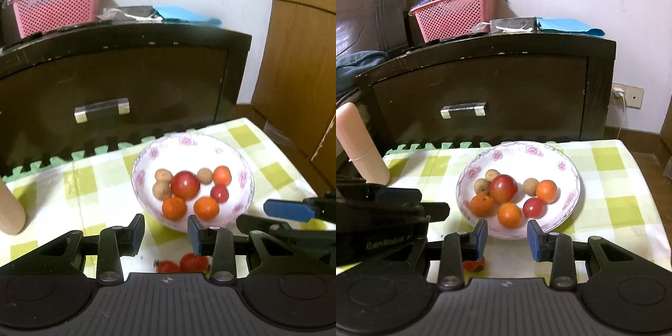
Q1. Judging by depth only, is the dark cabinet at [505, 85] nearer to the viewer than the pink basket at [453, 18]? Write 1 for yes and 0 for no.
A1. 1

Q2. How far do you reckon the green-and-white checked cloth at [618, 186] is from the pale pink cylinder at [359, 144]?
A2. roughly 457mm

Q3. Range to the white floral bowl at [569, 180]?
A3. roughly 279mm

Q4. What is the depth value of the red scrap at [473, 265]?
A4. roughly 212mm

